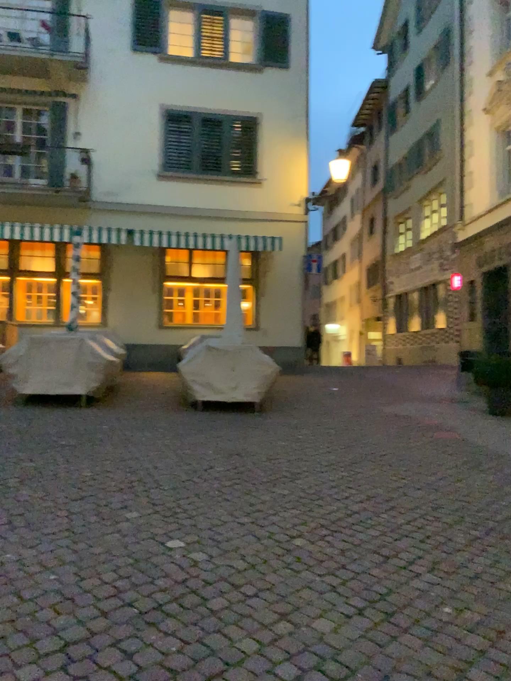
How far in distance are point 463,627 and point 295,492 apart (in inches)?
74.8

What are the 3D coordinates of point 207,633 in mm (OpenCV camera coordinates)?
(-200, 1284, 2420)

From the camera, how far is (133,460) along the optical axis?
4867 mm

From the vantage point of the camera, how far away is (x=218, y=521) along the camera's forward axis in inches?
145

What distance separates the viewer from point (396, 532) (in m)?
3.63

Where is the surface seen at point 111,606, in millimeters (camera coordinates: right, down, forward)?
(-656, 1257, 2600)

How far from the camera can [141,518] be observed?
3.64m

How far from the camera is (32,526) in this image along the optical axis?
3.43 metres

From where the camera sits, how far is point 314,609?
2660 mm

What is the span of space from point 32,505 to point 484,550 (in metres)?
2.89

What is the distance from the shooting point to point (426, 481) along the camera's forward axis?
472cm

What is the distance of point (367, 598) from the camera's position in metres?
2.78

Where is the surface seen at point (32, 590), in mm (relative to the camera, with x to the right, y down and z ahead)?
(-1059, 1226, 2693)

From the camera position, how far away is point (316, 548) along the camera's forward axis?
3350 mm
